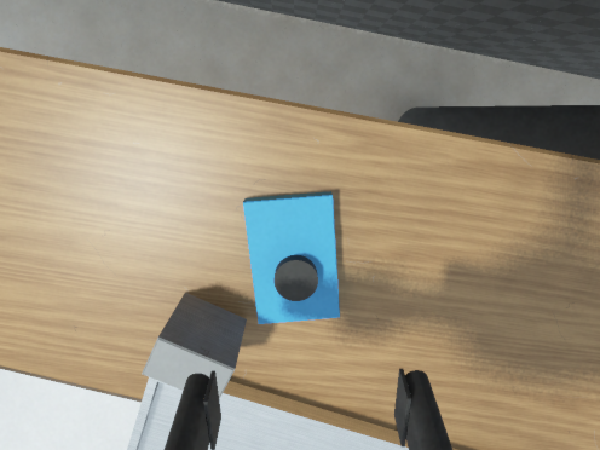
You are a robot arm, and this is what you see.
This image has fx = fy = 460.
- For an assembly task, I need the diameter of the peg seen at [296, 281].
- 2 centimeters
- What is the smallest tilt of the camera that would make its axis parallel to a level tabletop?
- 76 degrees
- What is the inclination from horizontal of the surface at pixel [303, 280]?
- 0 degrees
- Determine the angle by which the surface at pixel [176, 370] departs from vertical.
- 90 degrees
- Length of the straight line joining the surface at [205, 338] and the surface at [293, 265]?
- 6 centimeters
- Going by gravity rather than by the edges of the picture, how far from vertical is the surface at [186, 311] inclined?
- 0 degrees
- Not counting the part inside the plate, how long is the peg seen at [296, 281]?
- 1 centimeter
